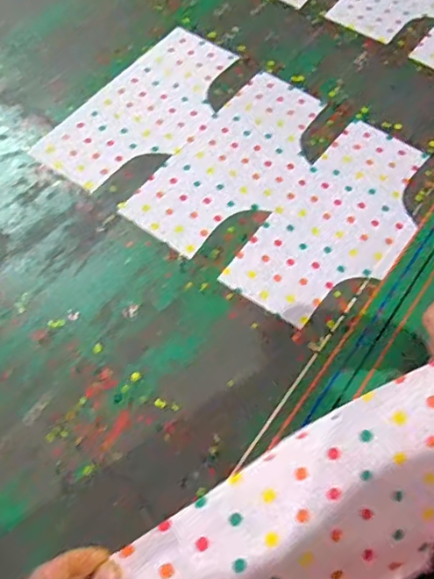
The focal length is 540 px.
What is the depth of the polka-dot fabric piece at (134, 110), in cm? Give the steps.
Opposite edges: (67, 178), (224, 49)
Actual size ≈ 29.8 cm
Apparent size = √((224 - 67)² + (178 - 49)²) = 203 px
Distance from the camera = focal length · actual size / apparent size = 540 · 29.8 / 203 = 79.3 cm
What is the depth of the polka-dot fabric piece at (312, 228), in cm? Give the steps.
Opposite edges: (412, 146), (271, 311)
Actual size ≈ 28.3 cm
Apparent size = √((412 - 271)² + (311 - 146)²) = 217 px
Distance from the camera = focal length · actual size / apparent size = 540 · 28.3 / 217 = 70.4 cm
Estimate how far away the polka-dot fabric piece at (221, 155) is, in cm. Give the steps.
Opposite edges: (161, 241), (312, 96)
Actual size ≈ 28.9 cm
Apparent size = √((312 - 161)² + (241 - 96)²) = 209 px
Distance from the camera = focal length · actual size / apparent size = 540 · 28.9 / 209 = 74.7 cm
